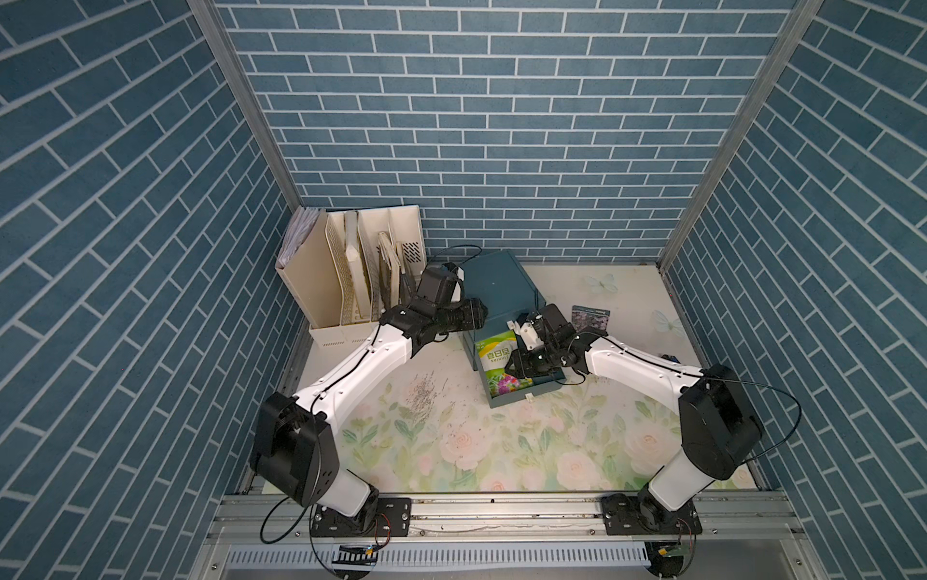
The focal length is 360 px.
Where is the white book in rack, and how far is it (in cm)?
(353, 251), 88.9 cm
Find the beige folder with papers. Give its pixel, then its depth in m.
(307, 257), 0.847 m
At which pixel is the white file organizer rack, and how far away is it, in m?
(382, 253), 0.971 m
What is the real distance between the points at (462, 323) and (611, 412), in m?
0.471
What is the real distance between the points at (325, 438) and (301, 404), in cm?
5.7
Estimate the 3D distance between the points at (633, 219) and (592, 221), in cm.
13.0
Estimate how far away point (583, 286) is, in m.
1.200
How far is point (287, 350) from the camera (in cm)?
105.2
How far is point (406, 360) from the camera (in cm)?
57.6
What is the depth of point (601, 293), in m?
1.167
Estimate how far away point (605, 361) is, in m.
0.593
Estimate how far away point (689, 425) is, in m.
0.468
